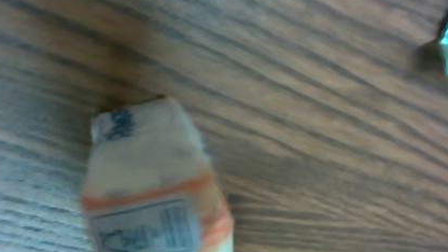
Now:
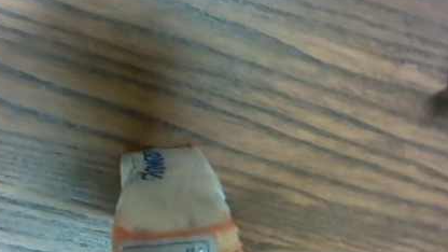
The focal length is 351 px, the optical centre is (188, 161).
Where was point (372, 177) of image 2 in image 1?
[350, 131]
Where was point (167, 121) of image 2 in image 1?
[136, 50]
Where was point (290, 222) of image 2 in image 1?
[263, 174]
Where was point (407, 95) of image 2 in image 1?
[394, 44]
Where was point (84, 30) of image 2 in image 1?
out of view
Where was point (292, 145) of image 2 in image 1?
[271, 90]
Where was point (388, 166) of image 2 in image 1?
[367, 120]
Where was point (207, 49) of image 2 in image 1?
out of view
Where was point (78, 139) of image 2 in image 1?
[33, 63]
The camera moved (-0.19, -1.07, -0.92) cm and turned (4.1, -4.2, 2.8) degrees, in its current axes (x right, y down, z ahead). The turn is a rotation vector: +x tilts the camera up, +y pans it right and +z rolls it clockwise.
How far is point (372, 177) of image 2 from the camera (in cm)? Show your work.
Same point in image 1: (350, 131)
Lens distortion: small
Without the rotation = (350, 131) rotated by (-4.1, 4.2, -2.8) degrees = (380, 147)
Shift in y = 147 - 177 = -30 px
Pixels from centre = 147 - 161 = -14 px
Depth = (focal length * move down - pixels from centre * move ahead) / shift = (351 * (-1.07) - (-14) * (-0.92)) / (-30) = (-375.57 - 12.88) / (-30) = -388.45 / (-30) = 12.9 cm
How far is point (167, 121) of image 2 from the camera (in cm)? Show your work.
Same point in image 1: (136, 50)
Lens distortion: small
Without the rotation = (136, 50) rotated by (-4.1, 4.2, -2.8) degrees = (158, 80)
Shift in y = 80 - 121 = -41 px
Pixels from centre = 80 - 161 = -81 px
Depth = (focal length * move down - pixels from centre * move ahead) / shift = (351 * (-1.07) - (-81) * (-0.92)) / (-41) = (-375.57 - 74.52) / (-41) = -450.09 / (-41) = 11.0 cm
